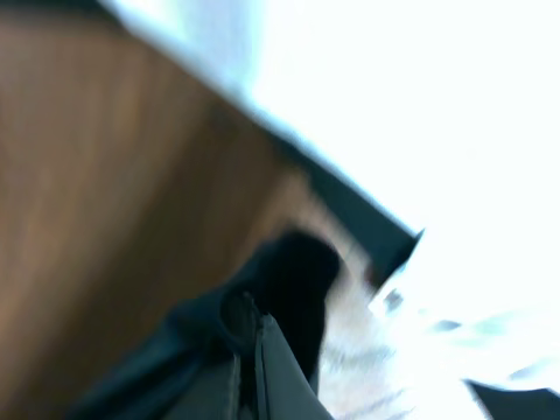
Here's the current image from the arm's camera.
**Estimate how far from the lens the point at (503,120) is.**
Approx. 184 millimeters

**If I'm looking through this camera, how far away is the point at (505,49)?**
Approx. 180 millimeters

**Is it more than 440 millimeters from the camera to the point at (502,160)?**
No

